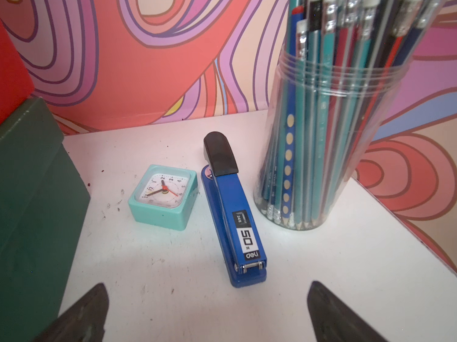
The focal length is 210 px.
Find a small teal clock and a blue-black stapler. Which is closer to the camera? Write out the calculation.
Small teal clock: at (161, 201), depth: about 21.3 cm
Blue-black stapler: at (244, 257), depth: about 16.4 cm
Comparison: 16.4 < 21.3
Answer: blue-black stapler
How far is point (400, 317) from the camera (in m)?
0.17
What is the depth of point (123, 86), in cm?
36.9
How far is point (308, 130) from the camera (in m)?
0.16
